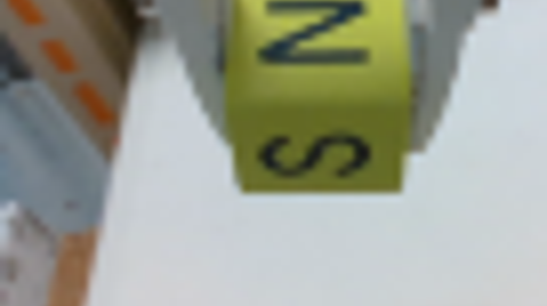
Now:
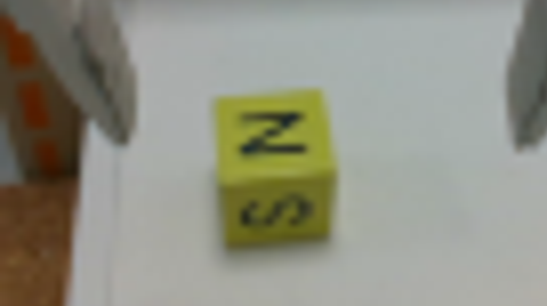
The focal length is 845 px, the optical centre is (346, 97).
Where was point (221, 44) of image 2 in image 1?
hidden
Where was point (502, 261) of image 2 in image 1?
[434, 240]
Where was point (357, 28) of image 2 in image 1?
hidden
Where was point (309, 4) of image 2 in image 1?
hidden
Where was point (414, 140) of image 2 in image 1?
hidden
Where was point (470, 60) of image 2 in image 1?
hidden
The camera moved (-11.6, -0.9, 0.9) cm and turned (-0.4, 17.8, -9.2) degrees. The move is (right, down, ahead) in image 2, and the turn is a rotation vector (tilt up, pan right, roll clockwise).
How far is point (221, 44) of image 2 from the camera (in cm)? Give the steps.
In image 1: hidden, so can't triangulate
Estimated depth ≈ 32.4 cm
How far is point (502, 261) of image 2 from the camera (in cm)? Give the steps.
In image 1: (434, 240)
Lens distortion: small
Corrected for the turn = (434, 240) rotated by (0.4, -17.8, 9.2) degrees = (145, 228)
Shift in x = 145 - 502 = -357 px
Pixels from centre = 145 - 346 = -201 px
Depth = (focal length * move right - pixels from centre * move ahead) / shift = (845 * (-11.6) - (-201) * 0.9) / (-357) = (-9802 - (-180.9)) / (-357) = -9621.1 / (-357) = 26.9 cm
